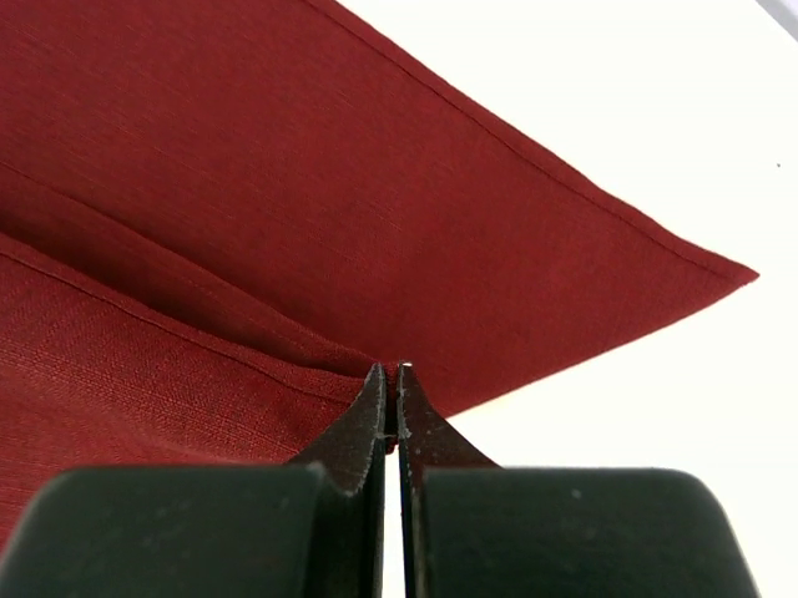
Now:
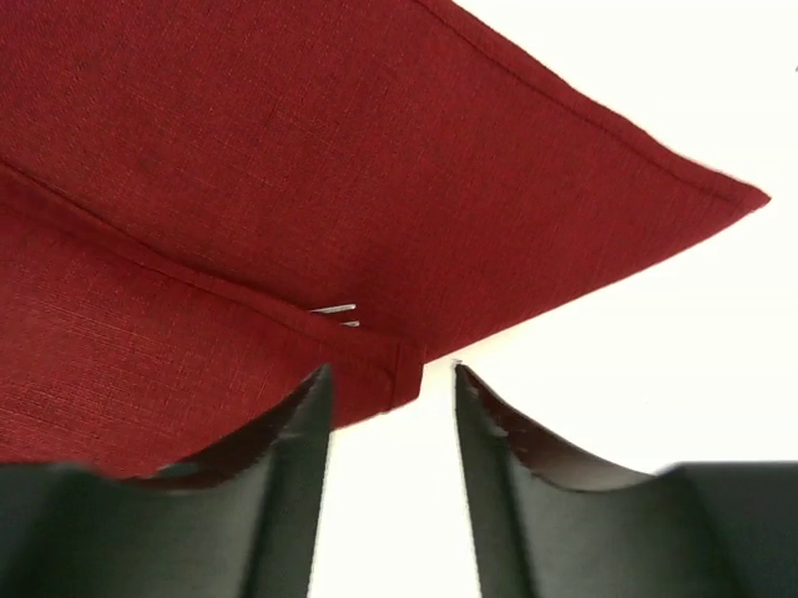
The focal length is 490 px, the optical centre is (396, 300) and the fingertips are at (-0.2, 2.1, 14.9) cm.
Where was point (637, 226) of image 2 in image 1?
[647, 296]
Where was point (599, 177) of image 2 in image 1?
[614, 255]
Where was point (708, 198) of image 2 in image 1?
[705, 274]
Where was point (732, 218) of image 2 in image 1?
[726, 292]
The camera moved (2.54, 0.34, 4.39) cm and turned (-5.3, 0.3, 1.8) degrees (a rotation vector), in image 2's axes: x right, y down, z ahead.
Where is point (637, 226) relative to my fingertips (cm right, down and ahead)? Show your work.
In image 1: (647, 296)
Lens distortion: small
Without the rotation = (647, 296) rotated by (5.3, -0.3, -1.8) degrees = (644, 243)
Disparity in y = 243 - 226 = 17 px
Pixels from centre = 243 - 300 = -57 px
Depth = (focal length * move down - pixels from centre * move ahead) / disparity = (490 * 0.34 - (-57) * 4.39) / 17 = (166.6 - (-250.23)) / 17 = 416.83 / 17 = 24.5 cm
Right of the camera = (x - centre x) * depth / focal length = (637 - 396) * 24.5 / 490 = 12.1 cm
Down from the camera = (y - centre y) * depth / focal length = (226 - 300) * 24.5 / 490 = -3.7 cm
From the fingertips = (right, down, depth) - fingertips = (12.1, -3.7, 24.5) - (-0.2, 2.1, 14.9) = (12.3, -5.8, 9.6) cm
Would the fingertips close on that exact spot? no
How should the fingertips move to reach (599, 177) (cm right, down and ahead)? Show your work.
In image 1: (614, 255)
Lens distortion: small
Without the rotation = (614, 255) rotated by (5.3, -0.3, -1.8) degrees = (612, 202)
Disparity in y = 202 - 177 = 25 px
Pixels from centre = 202 - 300 = -98 px
Depth = (focal length * move down - pixels from centre * move ahead) / disparity = (490 * 0.34 - (-98) * 4.39) / 25 = (166.6 - (-430.22)) / 25 = 596.82 / 25 = 23.9 cm
Right of the camera = (x - centre x) * depth / focal length = (599 - 396) * 23.9 / 490 = 9.9 cm
Down from the camera = (y - centre y) * depth / focal length = (177 - 300) * 23.9 / 490 = -6.0 cm
From the fingertips = (right, down, depth) - fingertips = (9.9, -6.0, 23.9) - (-0.2, 2.1, 14.9) = (10.1, -8.1, 9.0) cm
Would the fingertips close on that exact spot? no
